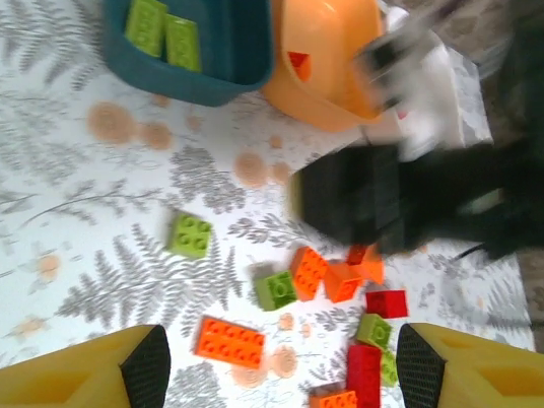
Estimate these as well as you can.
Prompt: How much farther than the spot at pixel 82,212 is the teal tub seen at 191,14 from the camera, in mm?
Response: 112 mm

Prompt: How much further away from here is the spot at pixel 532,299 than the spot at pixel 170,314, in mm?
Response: 438 mm

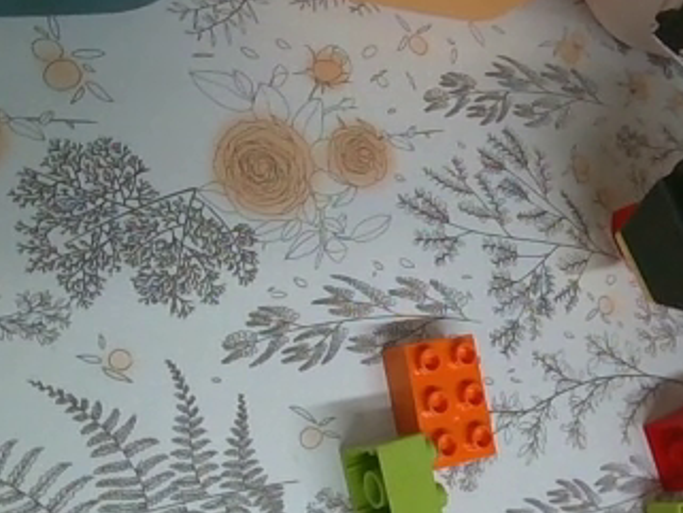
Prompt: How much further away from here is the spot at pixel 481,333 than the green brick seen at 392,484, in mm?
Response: 67 mm

